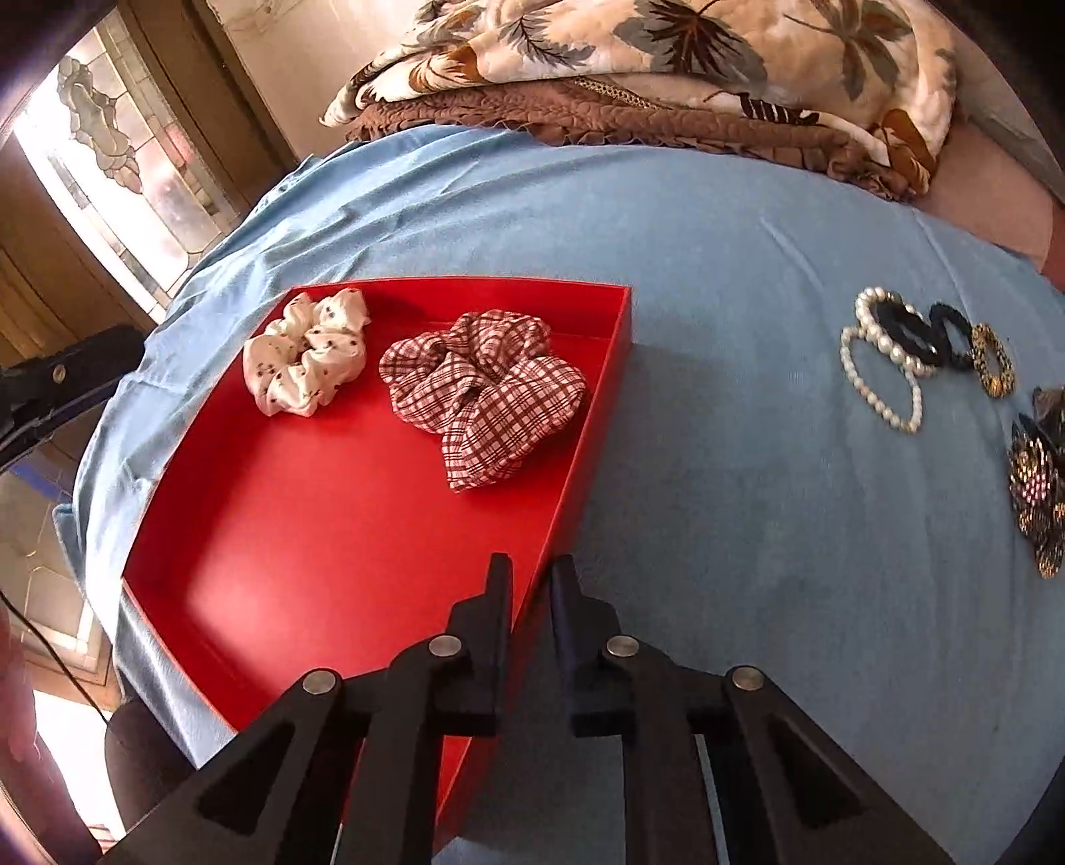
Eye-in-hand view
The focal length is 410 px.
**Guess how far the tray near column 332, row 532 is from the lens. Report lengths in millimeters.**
It's roughly 169 millimeters from the lens.

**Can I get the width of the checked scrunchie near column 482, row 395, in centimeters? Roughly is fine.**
About 6 centimeters.

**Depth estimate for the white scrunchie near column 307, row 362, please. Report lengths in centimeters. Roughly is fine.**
That's 19 centimeters.

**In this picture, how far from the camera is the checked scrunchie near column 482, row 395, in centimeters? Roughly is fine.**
Somewhere near 15 centimeters.

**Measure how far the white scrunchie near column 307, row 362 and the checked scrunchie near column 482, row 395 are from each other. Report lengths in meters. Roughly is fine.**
0.11 meters or so.

